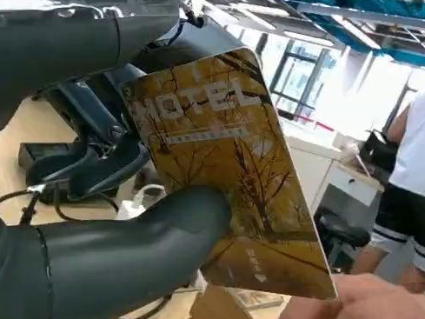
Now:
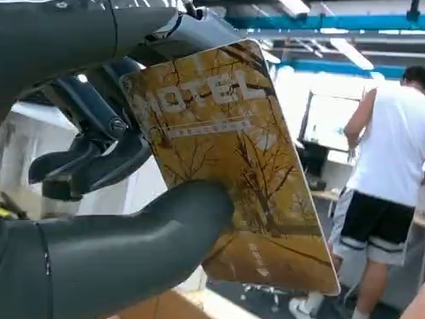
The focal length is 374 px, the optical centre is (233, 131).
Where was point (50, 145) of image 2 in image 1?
hidden
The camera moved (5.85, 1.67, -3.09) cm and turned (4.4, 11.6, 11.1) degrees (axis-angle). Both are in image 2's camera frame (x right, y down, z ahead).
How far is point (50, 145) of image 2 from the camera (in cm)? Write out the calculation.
In image 1: hidden, so can't triangulate
Depth by eye ≈ 101.5 cm
